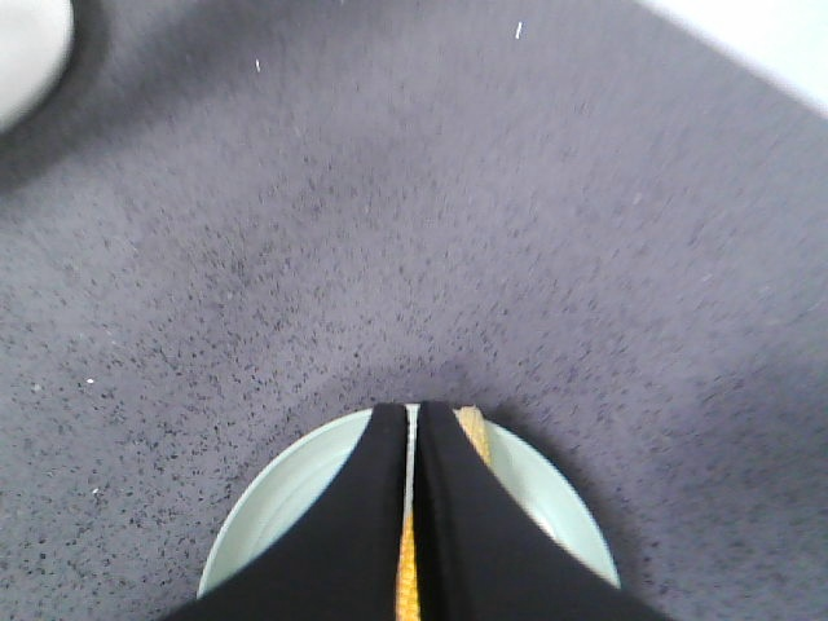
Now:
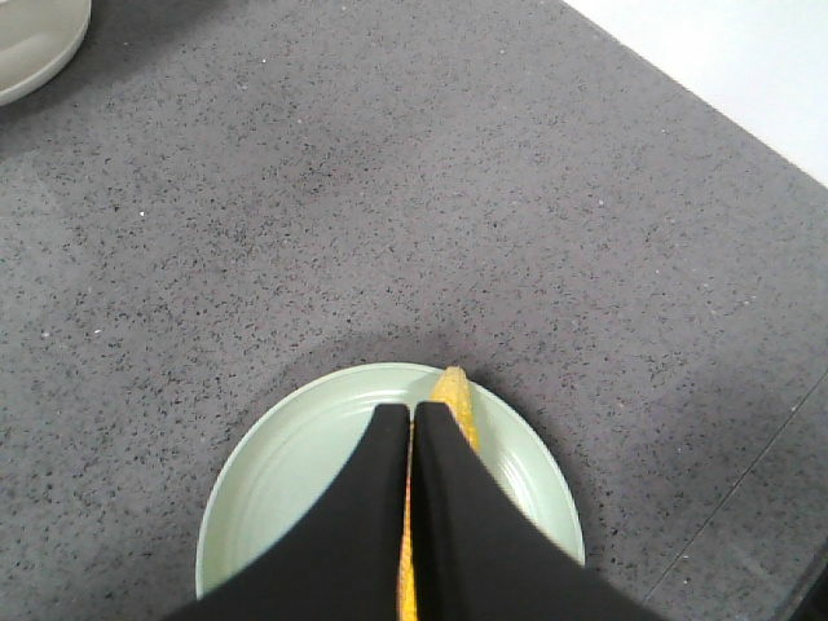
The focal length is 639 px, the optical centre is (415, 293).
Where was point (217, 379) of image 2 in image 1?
[216, 429]
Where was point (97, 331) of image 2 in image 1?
[90, 381]
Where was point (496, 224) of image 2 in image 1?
[517, 233]
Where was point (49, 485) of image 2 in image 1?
[42, 555]
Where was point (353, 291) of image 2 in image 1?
[360, 321]
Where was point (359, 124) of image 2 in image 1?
[361, 130]
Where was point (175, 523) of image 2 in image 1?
[173, 593]
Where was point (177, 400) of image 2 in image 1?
[174, 454]
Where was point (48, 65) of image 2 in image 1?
[29, 93]
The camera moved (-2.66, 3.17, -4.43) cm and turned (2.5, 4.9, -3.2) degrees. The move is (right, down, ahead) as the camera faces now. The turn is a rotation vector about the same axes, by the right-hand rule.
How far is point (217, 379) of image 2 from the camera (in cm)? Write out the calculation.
Match in image 1: (216, 429)
Lens distortion: small
Corrected for the turn = (216, 429) rotated by (-2.5, -4.9, 3.2) degrees = (143, 450)
Shift in x = 143 - 217 = -74 px
Pixels from centre = 143 - 415 = -272 px
Depth = (focal length · move right - pixels from centre · move ahead) / shift = (639 · (-2.66) - (-272) · (-4.43)) / (-74) = (-1699.74 - 1204.96) / (-74) = -2904.7 / (-74) = 39.3 cm
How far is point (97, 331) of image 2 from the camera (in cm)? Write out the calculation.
Match in image 1: (90, 381)
Lens distortion: small
Corrected for the turn = (90, 381) rotated by (-2.5, -4.9, 3.2) degrees = (10, 394)
Shift in x = 10 - 97 = -87 px
Pixels from centre = 10 - 415 = -405 px
Depth = (focal length · move right - pixels from centre · move ahead) / shift = (639 · (-2.66) - (-405) · (-4.43)) / (-87) = (-1699.74 - 1794.15) / (-87) = -3493.89 / (-87) = 40.2 cm
